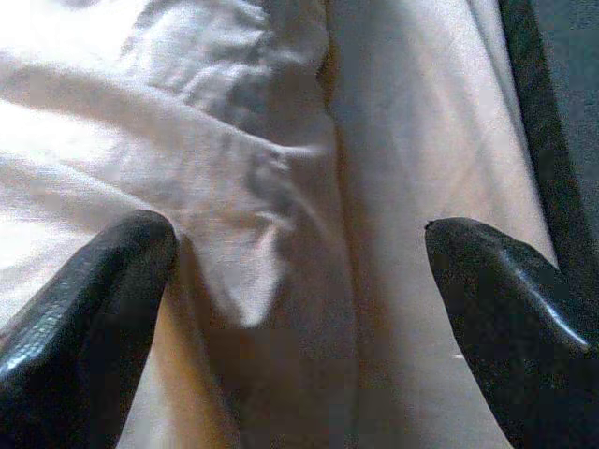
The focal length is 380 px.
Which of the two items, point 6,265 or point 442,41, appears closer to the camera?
point 6,265

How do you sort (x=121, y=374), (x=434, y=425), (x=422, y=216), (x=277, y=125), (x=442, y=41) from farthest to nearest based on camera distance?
(x=442, y=41) > (x=422, y=216) > (x=434, y=425) > (x=277, y=125) > (x=121, y=374)

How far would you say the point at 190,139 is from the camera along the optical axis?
115 mm

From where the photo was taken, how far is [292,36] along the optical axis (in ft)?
0.58

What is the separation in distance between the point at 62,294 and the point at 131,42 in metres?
0.10

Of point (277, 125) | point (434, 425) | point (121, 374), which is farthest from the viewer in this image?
point (434, 425)

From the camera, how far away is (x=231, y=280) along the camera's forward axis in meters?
0.10

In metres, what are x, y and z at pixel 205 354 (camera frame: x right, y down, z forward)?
(-0.025, 0.036, 0.099)

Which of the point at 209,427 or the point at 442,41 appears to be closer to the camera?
the point at 209,427

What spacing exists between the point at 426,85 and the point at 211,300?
24.3cm

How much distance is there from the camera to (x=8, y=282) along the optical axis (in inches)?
3.71

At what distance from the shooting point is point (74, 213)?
100mm

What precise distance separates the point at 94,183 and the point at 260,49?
0.09 m

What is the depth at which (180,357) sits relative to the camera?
0.10 meters

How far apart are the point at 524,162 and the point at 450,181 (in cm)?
5.4

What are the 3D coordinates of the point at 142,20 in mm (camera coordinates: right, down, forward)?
(-58, -73, 137)

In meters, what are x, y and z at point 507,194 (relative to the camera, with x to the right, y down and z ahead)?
(0.137, -0.016, 0.243)

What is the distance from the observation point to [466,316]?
0.08 metres

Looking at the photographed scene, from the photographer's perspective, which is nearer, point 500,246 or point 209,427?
point 500,246

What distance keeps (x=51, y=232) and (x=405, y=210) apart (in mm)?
192

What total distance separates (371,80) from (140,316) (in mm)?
244

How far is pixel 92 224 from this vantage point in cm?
10.1

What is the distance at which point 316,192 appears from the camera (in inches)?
5.88
